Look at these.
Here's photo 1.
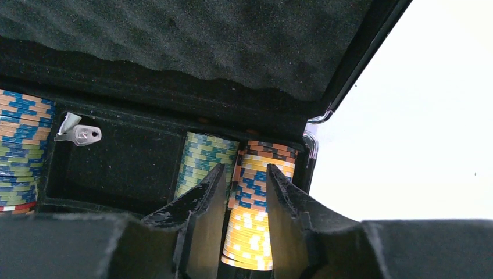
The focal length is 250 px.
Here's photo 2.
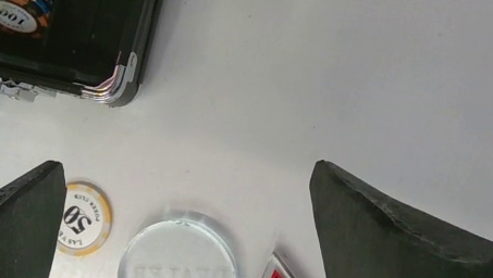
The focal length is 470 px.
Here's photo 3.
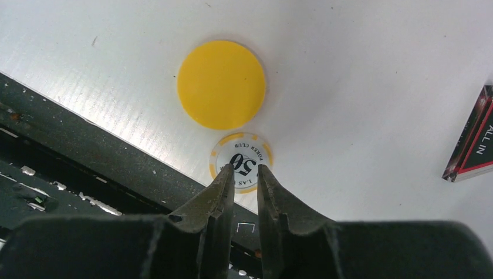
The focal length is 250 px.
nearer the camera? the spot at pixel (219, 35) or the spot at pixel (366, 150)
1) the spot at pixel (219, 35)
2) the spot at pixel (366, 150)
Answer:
1
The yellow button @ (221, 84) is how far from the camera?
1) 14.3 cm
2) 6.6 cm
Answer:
1
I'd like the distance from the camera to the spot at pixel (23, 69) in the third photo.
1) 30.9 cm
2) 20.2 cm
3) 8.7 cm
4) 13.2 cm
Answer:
4
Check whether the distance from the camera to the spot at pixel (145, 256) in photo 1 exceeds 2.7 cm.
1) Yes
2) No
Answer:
1
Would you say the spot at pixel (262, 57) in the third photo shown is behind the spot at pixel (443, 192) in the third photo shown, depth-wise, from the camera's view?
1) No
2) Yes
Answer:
1
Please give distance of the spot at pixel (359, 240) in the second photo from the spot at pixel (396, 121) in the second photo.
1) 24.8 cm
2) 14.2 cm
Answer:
2
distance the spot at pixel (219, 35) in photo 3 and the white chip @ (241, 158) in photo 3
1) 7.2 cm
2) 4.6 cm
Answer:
1
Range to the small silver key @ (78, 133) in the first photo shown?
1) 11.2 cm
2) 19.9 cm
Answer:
2
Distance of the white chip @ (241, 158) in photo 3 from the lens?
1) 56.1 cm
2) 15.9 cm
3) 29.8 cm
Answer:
2
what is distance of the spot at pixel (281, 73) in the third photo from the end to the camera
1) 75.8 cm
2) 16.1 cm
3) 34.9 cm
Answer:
2
